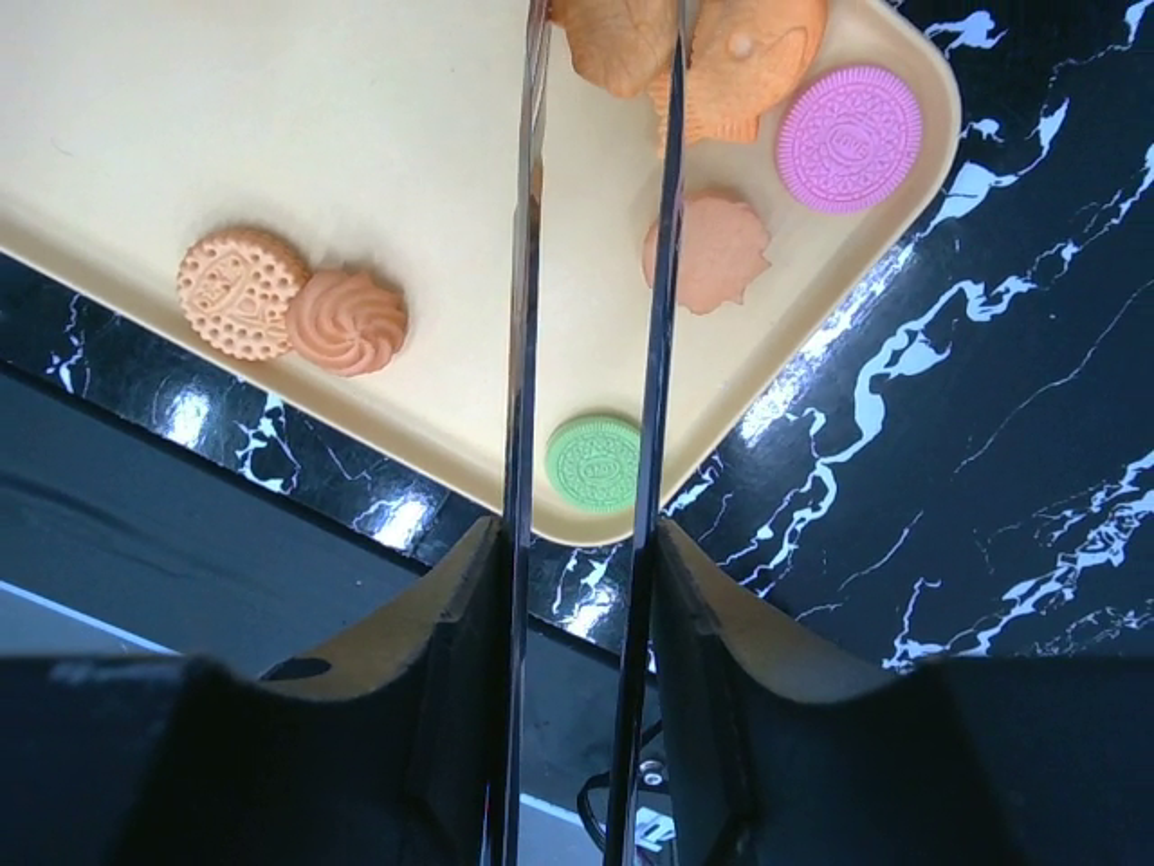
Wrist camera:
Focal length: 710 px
Is the yellow tray at (350, 125) down or up from the orange cookie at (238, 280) as it appears in the image?
[A] up [B] down
-> A
In which direction, left or right, would the orange cookie need to slide to be horizontally centred in this wrist-camera image?
[A] left [B] right
-> B
Is the orange cookie narrow enough to grasp if the fingers open to 1.9 centimetres?
[A] Yes [B] No
-> B
Which lateral direction should the yellow tray at (350, 125) be displaced in so that it is horizontally centred in the frame, the camera remaining stationary?
[A] right [B] left
-> A
